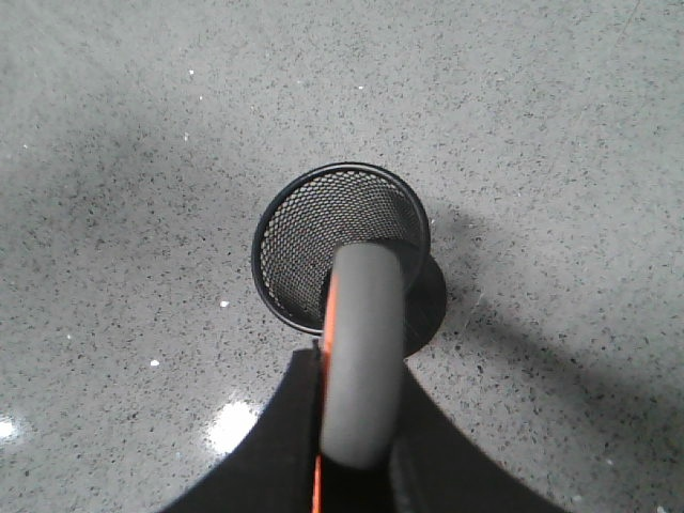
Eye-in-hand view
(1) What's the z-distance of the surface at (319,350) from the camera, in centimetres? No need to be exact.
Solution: 12
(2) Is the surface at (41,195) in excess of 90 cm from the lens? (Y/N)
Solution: N.
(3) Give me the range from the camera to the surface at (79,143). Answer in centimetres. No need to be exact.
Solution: 47
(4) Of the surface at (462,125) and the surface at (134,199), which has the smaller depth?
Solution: surface at (462,125)
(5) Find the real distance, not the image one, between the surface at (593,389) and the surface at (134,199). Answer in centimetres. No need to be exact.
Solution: 35
